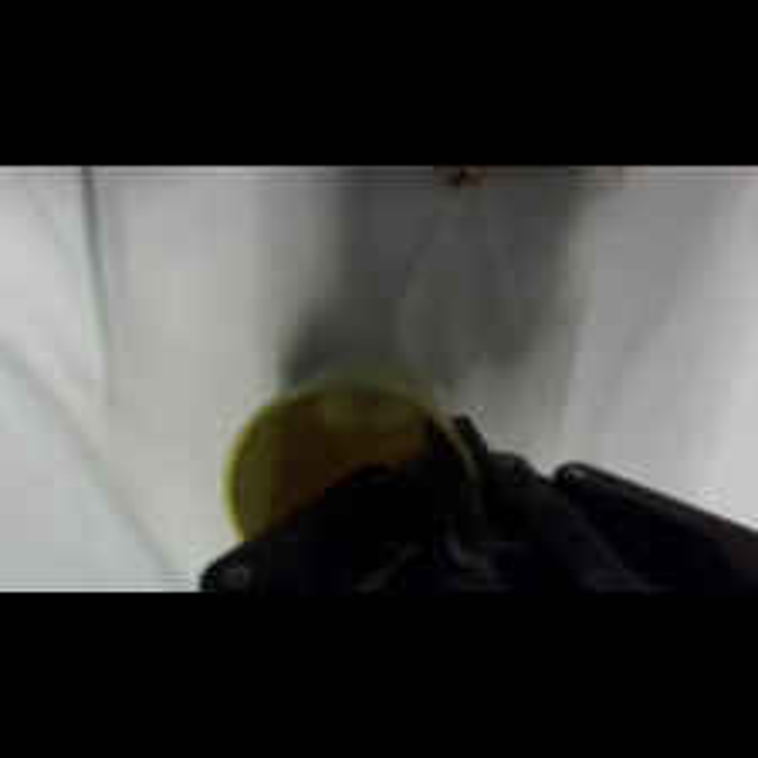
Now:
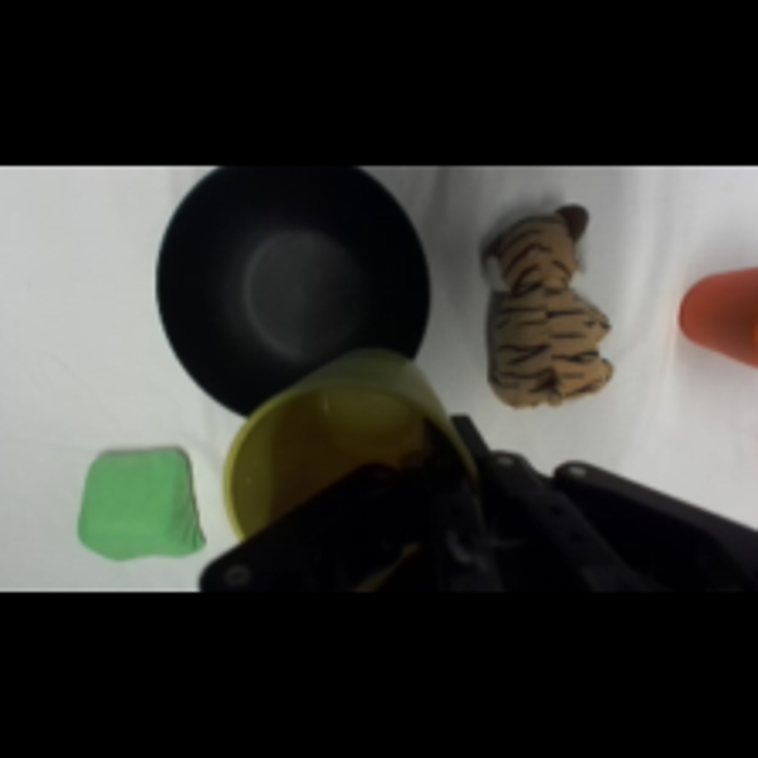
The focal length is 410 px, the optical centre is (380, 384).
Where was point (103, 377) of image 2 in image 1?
out of view
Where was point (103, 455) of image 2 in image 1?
out of view
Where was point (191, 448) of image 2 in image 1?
out of view
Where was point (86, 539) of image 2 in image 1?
out of view
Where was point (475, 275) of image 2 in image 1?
out of view
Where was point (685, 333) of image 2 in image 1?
out of view
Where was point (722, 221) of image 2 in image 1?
out of view
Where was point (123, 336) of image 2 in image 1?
out of view
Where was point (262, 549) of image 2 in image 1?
on the gripper
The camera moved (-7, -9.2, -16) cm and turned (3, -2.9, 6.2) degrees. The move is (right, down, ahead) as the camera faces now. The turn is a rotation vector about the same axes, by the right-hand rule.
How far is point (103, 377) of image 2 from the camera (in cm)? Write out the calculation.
Match in image 1: out of view, so can't triangulate
Depth by eye ≈ 33.9 cm
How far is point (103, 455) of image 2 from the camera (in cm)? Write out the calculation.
Match in image 1: out of view, so can't triangulate
Depth by eye ≈ 35.3 cm
